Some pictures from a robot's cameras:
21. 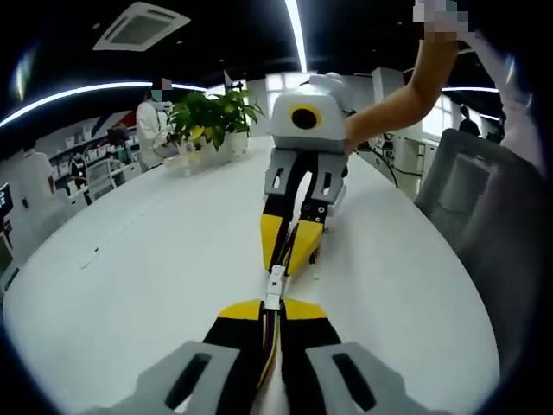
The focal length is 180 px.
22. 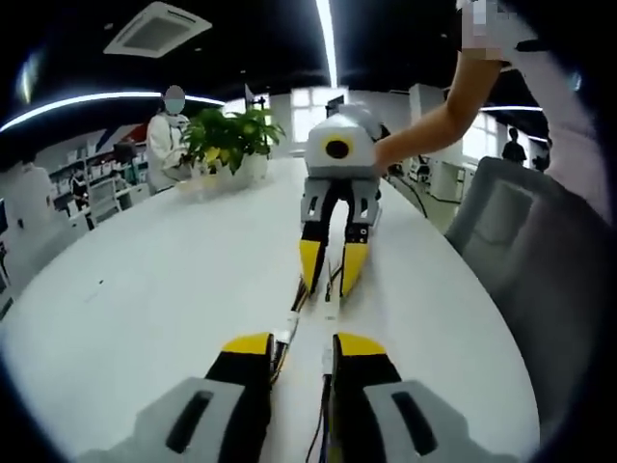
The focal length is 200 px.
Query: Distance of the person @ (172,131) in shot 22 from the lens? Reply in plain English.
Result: Looks like 114.4 cm.
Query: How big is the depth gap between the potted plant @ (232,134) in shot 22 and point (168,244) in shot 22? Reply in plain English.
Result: That's about 23.7 cm.
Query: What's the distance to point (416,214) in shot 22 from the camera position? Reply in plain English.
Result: Somewhere near 40.7 cm.
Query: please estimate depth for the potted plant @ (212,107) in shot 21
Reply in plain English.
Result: The potted plant @ (212,107) in shot 21 sits about 54.7 cm away.
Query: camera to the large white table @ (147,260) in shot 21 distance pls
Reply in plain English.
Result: That's 20.5 cm.
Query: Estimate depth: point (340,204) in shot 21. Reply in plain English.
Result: About 16.8 cm from the camera.
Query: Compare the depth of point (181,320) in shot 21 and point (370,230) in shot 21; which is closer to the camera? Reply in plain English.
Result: point (181,320) in shot 21
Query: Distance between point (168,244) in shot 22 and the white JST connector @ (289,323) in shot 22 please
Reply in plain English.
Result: 31.4 cm or so.
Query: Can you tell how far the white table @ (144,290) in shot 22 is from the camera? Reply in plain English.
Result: Close to 21.1 cm.
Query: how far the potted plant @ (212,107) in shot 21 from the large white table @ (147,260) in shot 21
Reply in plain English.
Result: About 56.8 cm, straight-line.
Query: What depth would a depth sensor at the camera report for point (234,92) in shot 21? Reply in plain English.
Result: Estimated at 57.3 cm.
